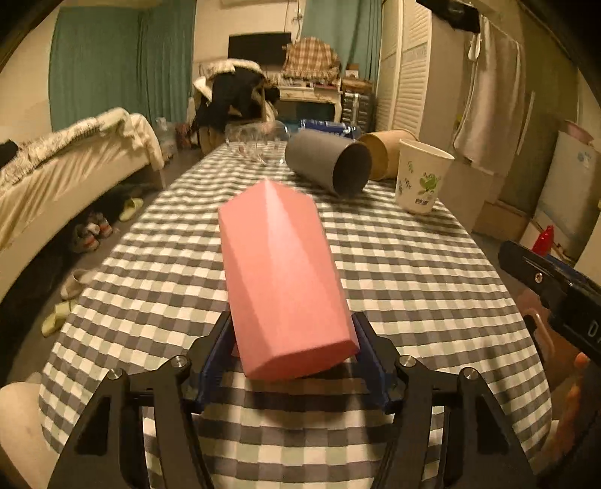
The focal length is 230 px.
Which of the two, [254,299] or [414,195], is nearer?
[254,299]

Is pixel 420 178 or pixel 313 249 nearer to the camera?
pixel 313 249

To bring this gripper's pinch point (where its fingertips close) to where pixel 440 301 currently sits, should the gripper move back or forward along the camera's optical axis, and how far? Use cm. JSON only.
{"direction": "forward", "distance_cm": 2.0}

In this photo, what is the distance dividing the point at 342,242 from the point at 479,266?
0.154 m

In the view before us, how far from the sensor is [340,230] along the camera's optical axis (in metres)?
0.214

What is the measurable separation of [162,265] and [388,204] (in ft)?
0.840

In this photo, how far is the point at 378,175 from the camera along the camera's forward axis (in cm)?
31.4

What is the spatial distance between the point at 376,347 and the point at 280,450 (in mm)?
65

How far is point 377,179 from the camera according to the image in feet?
1.050

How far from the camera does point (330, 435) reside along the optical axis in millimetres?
85

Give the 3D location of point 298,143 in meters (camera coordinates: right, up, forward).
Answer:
(0.008, 0.143, 0.267)

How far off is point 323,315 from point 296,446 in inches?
2.60

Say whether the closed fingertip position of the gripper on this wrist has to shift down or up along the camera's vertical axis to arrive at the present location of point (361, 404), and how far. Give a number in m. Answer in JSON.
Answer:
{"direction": "down", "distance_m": 0.040}

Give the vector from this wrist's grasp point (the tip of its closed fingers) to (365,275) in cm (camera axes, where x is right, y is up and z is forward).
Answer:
(5.6, 2.1, 4.1)

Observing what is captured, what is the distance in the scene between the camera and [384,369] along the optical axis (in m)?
0.072

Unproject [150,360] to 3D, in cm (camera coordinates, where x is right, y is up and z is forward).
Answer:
(-8.1, -5.9, 10.5)

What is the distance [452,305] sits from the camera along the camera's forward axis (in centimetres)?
14.8

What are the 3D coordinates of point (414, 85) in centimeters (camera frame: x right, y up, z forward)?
(80.9, 113.8, 105.5)

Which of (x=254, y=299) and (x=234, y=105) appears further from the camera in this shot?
(x=234, y=105)

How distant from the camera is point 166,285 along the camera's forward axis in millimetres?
149

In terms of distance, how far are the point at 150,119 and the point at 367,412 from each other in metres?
3.862

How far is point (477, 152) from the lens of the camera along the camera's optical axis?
34.83 inches

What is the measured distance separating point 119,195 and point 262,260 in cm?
181.6

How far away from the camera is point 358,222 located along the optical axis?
0.227m

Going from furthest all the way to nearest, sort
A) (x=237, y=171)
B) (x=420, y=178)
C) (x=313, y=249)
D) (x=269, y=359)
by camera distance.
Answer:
(x=237, y=171), (x=420, y=178), (x=313, y=249), (x=269, y=359)

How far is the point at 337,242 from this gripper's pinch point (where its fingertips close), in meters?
0.094

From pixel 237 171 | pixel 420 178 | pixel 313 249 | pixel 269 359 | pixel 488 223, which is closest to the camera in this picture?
pixel 269 359
